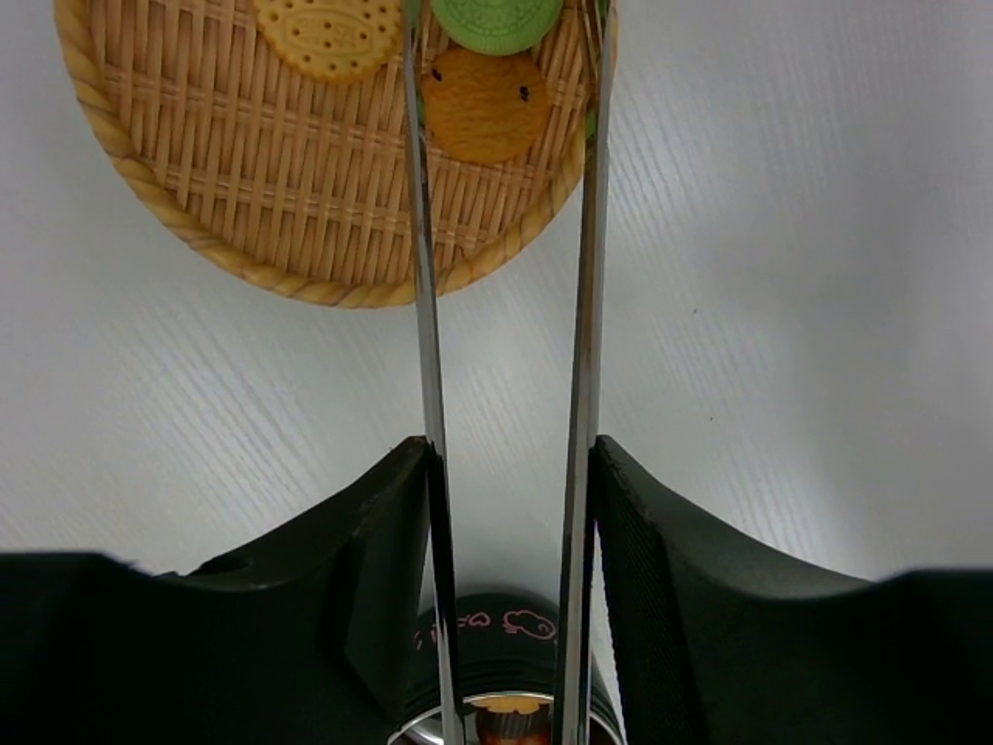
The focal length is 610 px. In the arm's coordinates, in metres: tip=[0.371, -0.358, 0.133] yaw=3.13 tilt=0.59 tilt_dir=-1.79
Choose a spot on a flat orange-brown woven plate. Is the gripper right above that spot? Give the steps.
Flat orange-brown woven plate: at (202, 155)
Spot straight below the gripper: (474, 339)
Offset right in the image ≈ -0.094 m
Offset up in the image ≈ 0.074 m
Image right, in the arm's axes = (cos(yaw), sin(yaw)) = (cos(3.13), sin(3.13)) = (-1.000, 0.012)
Image up, in the arm's axes = (-sin(yaw), cos(yaw)) = (-0.012, -1.000)
Move = offset right × image right + offset up × image up = -0.094 × (-1.000, 0.012) + 0.074 × (-0.012, -1.000) = (0.093, -0.075) m
Goal = tip + move = (0.371, -0.358) + (0.093, -0.075) = (0.464, -0.433) m
Distance to move = √(0.093² + (-0.075)²) = 0.119 m
Lined up (within 0.02 m)? 0.119 ≥ 0.02, so no
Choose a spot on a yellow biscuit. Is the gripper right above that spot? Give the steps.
Yellow biscuit: at (329, 31)
Spot straight below the gripper: (474, 339)
Offset right in the image ≈ -0.046 m
Offset up in the image ≈ 0.111 m
Image right, in the arm's axes = (cos(yaw), sin(yaw)) = (cos(3.13), sin(3.13)) = (-1.000, 0.012)
Image up, in the arm's axes = (-sin(yaw), cos(yaw)) = (-0.012, -1.000)
Move = offset right × image right + offset up × image up = -0.046 × (-1.000, 0.012) + 0.111 × (-0.012, -1.000) = (0.045, -0.112) m
Goal = tip + move = (0.371, -0.358) + (0.045, -0.112) = (0.416, -0.470) m
Distance to move = √(0.045² + (-0.112)²) = 0.121 m
Lined up (within 0.02 m)? 0.121 ≥ 0.02, so no
